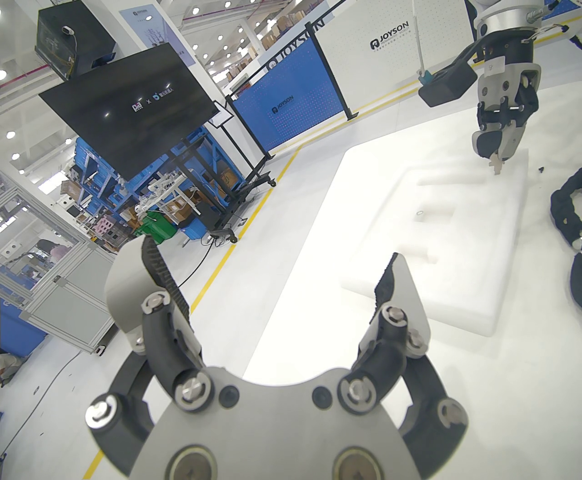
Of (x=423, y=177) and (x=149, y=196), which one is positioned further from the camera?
(x=149, y=196)

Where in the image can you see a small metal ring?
(421, 212)

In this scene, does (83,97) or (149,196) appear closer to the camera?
(83,97)

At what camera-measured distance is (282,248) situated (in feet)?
5.715

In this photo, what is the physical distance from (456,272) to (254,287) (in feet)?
4.719

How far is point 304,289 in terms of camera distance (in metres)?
0.417

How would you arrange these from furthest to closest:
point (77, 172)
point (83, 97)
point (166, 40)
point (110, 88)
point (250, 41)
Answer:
point (250, 41) → point (77, 172) → point (166, 40) → point (110, 88) → point (83, 97)

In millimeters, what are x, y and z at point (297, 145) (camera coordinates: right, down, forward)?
(305, -1607, 3509)

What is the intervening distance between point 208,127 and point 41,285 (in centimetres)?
267.7

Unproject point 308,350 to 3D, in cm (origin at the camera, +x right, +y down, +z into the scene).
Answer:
(4.6, 16.2, 32.8)

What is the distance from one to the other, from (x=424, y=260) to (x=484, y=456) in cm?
20.9

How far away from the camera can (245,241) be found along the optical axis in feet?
7.256

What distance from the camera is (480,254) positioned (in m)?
0.256

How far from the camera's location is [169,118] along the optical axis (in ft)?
6.797

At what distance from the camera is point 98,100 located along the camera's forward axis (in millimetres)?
1628

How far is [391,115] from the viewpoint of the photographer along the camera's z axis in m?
2.226

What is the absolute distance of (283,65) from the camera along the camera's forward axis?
2.706 meters

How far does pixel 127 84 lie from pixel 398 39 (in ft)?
8.806
